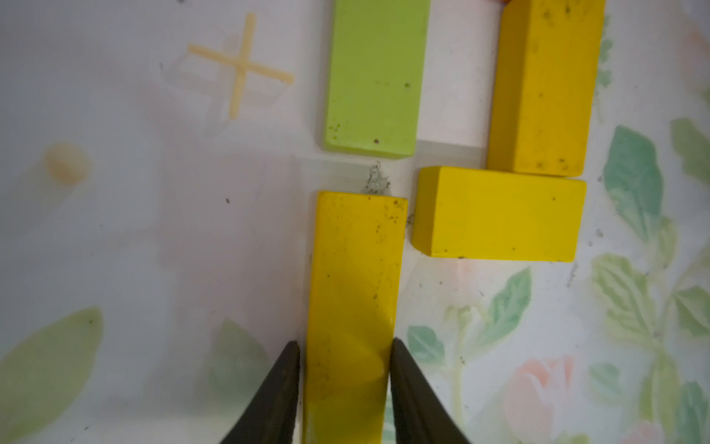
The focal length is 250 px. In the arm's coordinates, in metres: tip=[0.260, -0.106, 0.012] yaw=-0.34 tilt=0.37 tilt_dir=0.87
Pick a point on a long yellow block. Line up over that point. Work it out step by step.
Long yellow block: pixel (355, 292)
Where the gripper would land: (347, 356)
Offset right in the image ~ 0.001 m
Offset up in the image ~ 0.027 m
Image right, in the arm's axes = (cos(yaw), sin(yaw)) = (cos(-0.34), sin(-0.34)) = (0.943, -0.333)
Image up, in the arm's axes = (-sin(yaw), cos(yaw)) = (0.333, 0.943)
Move = offset right * image right + offset up * image up = 0.001 * (0.943, -0.333) + 0.027 * (0.333, 0.943) = (0.010, 0.025) m
New position = tip + move = (0.260, -0.106) + (0.010, 0.025) = (0.270, -0.081) m
Length of the move = sqrt(0.010**2 + 0.025**2) = 0.027 m
Lined up already (within 0.02 m)? 0.027 >= 0.02, so no
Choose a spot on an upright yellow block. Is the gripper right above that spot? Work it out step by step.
Upright yellow block: pixel (541, 84)
Where the gripper would land: (347, 356)
Offset right in the image ~ 0.068 m
Offset up in the image ~ 0.093 m
Image right, in the arm's axes = (cos(yaw), sin(yaw)) = (cos(-0.34), sin(-0.34)) = (0.943, -0.333)
Image up, in the arm's axes = (-sin(yaw), cos(yaw)) = (0.333, 0.943)
Move = offset right * image right + offset up * image up = 0.068 * (0.943, -0.333) + 0.093 * (0.333, 0.943) = (0.095, 0.065) m
New position = tip + move = (0.260, -0.106) + (0.095, 0.065) = (0.355, -0.041) m
Length of the move = sqrt(0.095**2 + 0.065**2) = 0.115 m
Lined up (within 0.02 m)? 0.115 >= 0.02, so no
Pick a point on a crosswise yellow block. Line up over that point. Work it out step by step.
Crosswise yellow block: pixel (500, 215)
Where the gripper would land: (347, 356)
Offset right in the image ~ 0.054 m
Offset up in the image ~ 0.051 m
Image right, in the arm's axes = (cos(yaw), sin(yaw)) = (cos(-0.34), sin(-0.34)) = (0.943, -0.333)
Image up, in the arm's axes = (-sin(yaw), cos(yaw)) = (0.333, 0.943)
Move = offset right * image right + offset up * image up = 0.054 * (0.943, -0.333) + 0.051 * (0.333, 0.943) = (0.068, 0.030) m
New position = tip + move = (0.260, -0.106) + (0.068, 0.030) = (0.328, -0.076) m
Length of the move = sqrt(0.068**2 + 0.030**2) = 0.074 m
Lined up already (within 0.02 m)? 0.074 >= 0.02, so no
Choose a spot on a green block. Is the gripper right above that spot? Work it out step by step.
Green block: pixel (374, 77)
Where the gripper would land: (347, 356)
Offset right in the image ~ 0.008 m
Offset up in the image ~ 0.092 m
Image right, in the arm's axes = (cos(yaw), sin(yaw)) = (cos(-0.34), sin(-0.34)) = (0.943, -0.333)
Image up, in the arm's axes = (-sin(yaw), cos(yaw)) = (0.333, 0.943)
Move = offset right * image right + offset up * image up = 0.008 * (0.943, -0.333) + 0.092 * (0.333, 0.943) = (0.038, 0.084) m
New position = tip + move = (0.260, -0.106) + (0.038, 0.084) = (0.298, -0.022) m
Length of the move = sqrt(0.038**2 + 0.084**2) = 0.092 m
Lined up (within 0.02 m)? 0.092 >= 0.02, so no
